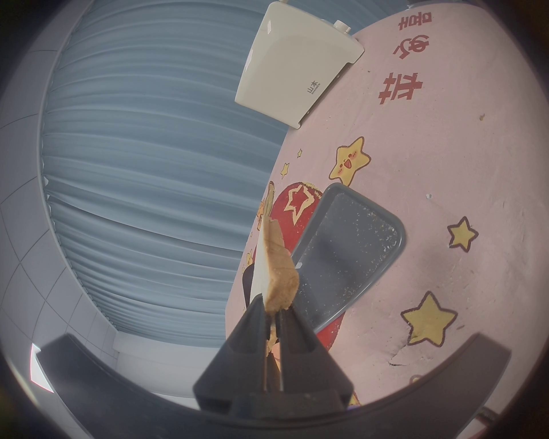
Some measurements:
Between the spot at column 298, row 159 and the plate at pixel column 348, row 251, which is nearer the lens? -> plate at pixel column 348, row 251
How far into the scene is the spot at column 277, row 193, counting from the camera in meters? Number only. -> 0.350
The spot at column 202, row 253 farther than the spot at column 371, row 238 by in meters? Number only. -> 0.990
